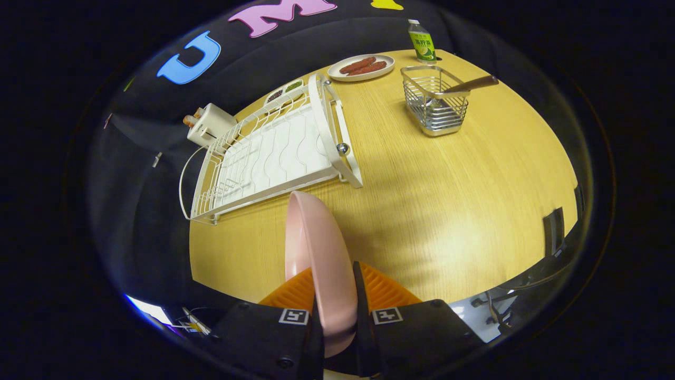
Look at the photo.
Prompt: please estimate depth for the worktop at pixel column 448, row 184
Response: The camera is 20.3 cm from the worktop at pixel column 448, row 184.

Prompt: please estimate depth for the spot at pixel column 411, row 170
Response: The camera is 23.1 cm from the spot at pixel column 411, row 170.

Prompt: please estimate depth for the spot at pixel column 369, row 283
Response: The camera is 10.1 cm from the spot at pixel column 369, row 283.

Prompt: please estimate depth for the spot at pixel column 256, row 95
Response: The camera is 55.0 cm from the spot at pixel column 256, row 95.

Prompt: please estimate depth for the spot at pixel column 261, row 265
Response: The camera is 27.1 cm from the spot at pixel column 261, row 265.

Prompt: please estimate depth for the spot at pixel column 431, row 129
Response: The camera is 21.4 cm from the spot at pixel column 431, row 129.

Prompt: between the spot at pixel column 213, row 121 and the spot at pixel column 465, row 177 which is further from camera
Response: The spot at pixel column 213, row 121 is more distant.

